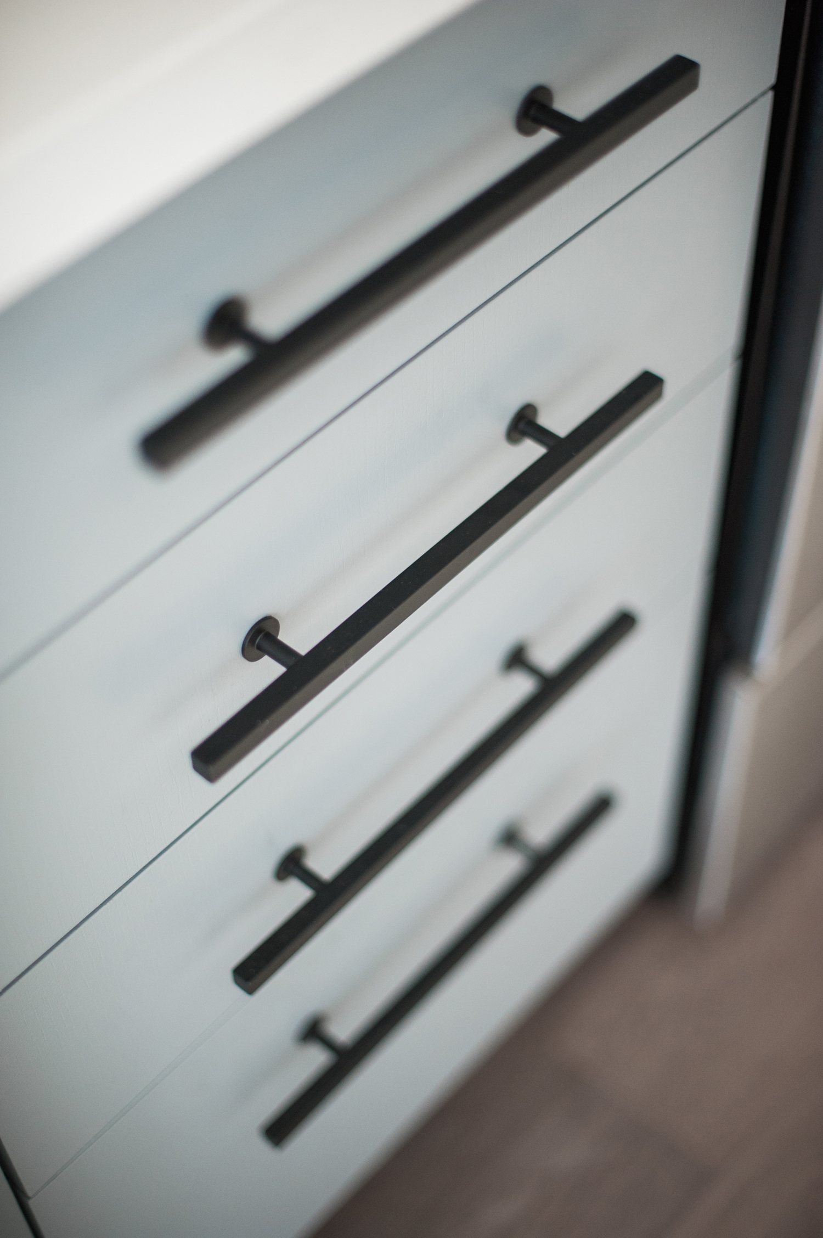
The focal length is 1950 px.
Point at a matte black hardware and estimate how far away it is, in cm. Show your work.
Location: (413, 264)
Edge pixels: (146, 452), (695, 66)
Apparent size = sqrt((695 - 146)**2 + (452 - 66)**2) = 671 px
Actual size ~ 19.0 cm
Distance from the camera = focal length * actual size / apparent size = 1950 * 19.0 / 671 = 55.2 cm
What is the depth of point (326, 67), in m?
0.496
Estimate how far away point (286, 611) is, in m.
0.608
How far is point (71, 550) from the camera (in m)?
0.525
